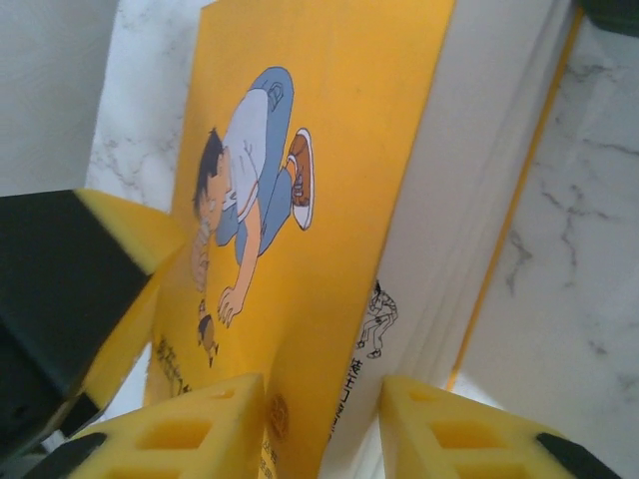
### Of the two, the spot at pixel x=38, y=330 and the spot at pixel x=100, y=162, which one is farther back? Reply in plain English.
As for the spot at pixel x=38, y=330 and the spot at pixel x=100, y=162, the farther away is the spot at pixel x=100, y=162.

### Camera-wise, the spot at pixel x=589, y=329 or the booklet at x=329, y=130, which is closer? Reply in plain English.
Measured from the camera, the closer of the spot at pixel x=589, y=329 and the booklet at x=329, y=130 is the spot at pixel x=589, y=329.

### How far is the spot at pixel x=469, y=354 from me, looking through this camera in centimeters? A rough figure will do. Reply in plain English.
The spot at pixel x=469, y=354 has a depth from the camera of 10 centimeters.

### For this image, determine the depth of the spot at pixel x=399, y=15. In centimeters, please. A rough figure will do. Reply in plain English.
Looking through the camera, the spot at pixel x=399, y=15 is about 9 centimeters away.

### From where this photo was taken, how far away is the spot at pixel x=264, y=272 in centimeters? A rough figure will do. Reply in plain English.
The scene depth at the spot at pixel x=264, y=272 is 12 centimeters.

